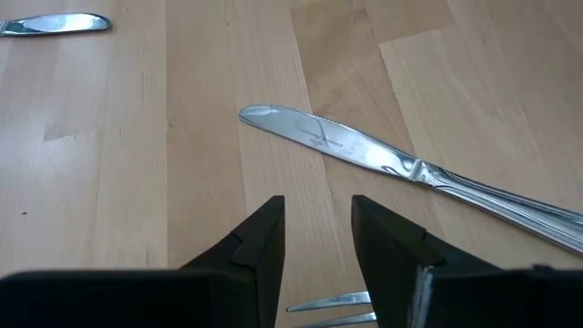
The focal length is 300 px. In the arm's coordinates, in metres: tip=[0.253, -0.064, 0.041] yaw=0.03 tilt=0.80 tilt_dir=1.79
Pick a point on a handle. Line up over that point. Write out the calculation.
Handle: at (551, 221)
Going straight down, the gripper lands at: (327, 234)
Gap right in the picture ~ 0.097 m
Gap up in the picture ~ 0.001 m
Picture right, in the arm's axes = (cos(yaw), sin(yaw)) = (cos(0.03), sin(0.03)) = (1.000, 0.030)
Picture up, in the arm's axes = (-sin(yaw), cos(yaw)) = (-0.030, 1.000)
Move = gap right * picture right + gap up * picture up = 0.097 * (1.000, 0.030) + 0.001 * (-0.030, 1.000) = (0.097, 0.004) m
New position = tip + move = (0.253, -0.064) + (0.097, 0.004) = (0.350, -0.060) m
Length of the move = sqrt(0.097**2 + 0.004**2) = 0.097 m
Lined up before moving (within 0.02 m)? 0.097 >= 0.02, so no
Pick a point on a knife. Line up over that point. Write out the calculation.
Knife: at (321, 133)
Going straight down, the gripper lands at: (327, 234)
Gap right in the picture ~ 0.000 m
Gap up in the picture ~ 0.054 m
Picture right, in the arm's axes = (cos(yaw), sin(yaw)) = (cos(0.03), sin(0.03)) = (1.000, 0.030)
Picture up, in the arm's axes = (-sin(yaw), cos(yaw)) = (-0.030, 1.000)
Move = gap right * picture right + gap up * picture up = 0.000 * (1.000, 0.030) + 0.054 * (-0.030, 1.000) = (-0.002, 0.054) m
New position = tip + move = (0.253, -0.064) + (-0.002, 0.054) = (0.251, -0.010) m
Length of the move = sqrt((-0.002)**2 + 0.054**2) = 0.054 m
Lined up before moving (within 0.02 m)? 0.054 >= 0.02, so no
